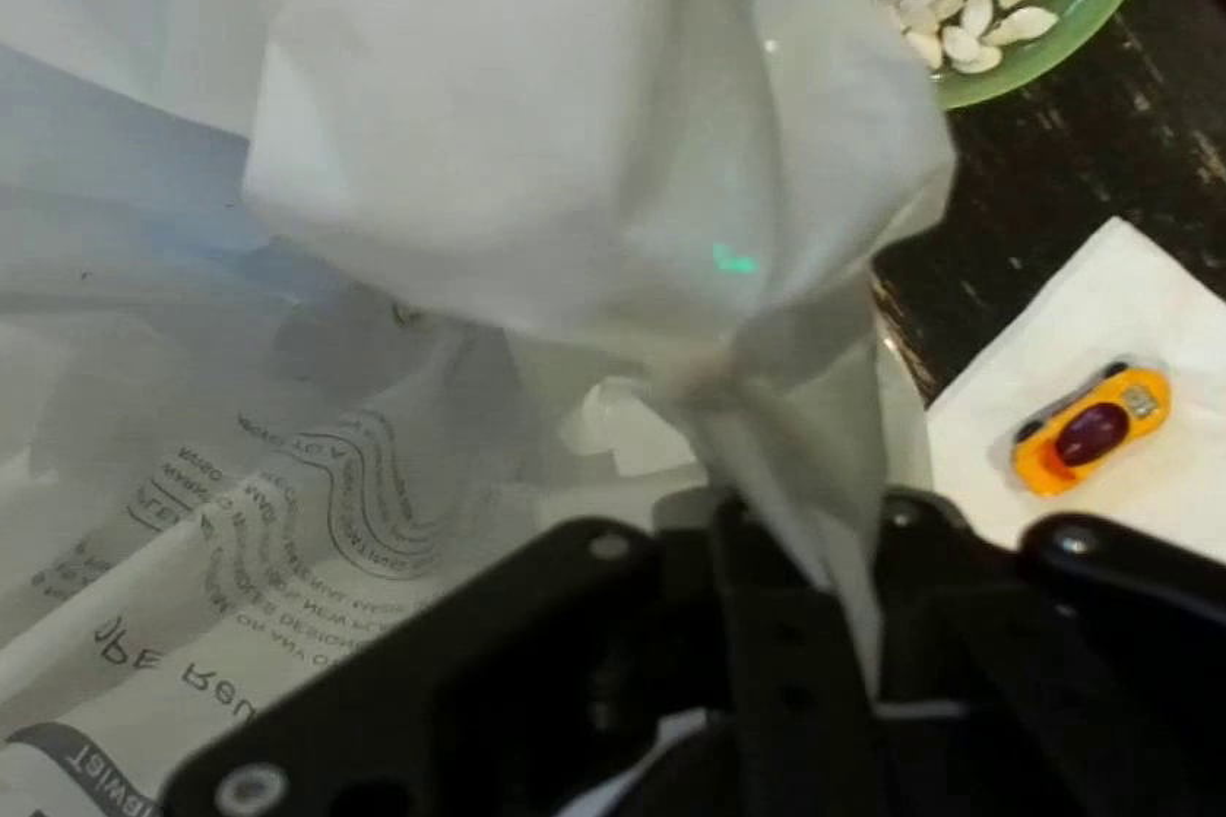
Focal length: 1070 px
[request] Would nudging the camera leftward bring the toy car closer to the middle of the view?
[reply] no
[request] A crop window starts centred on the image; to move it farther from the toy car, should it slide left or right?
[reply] left
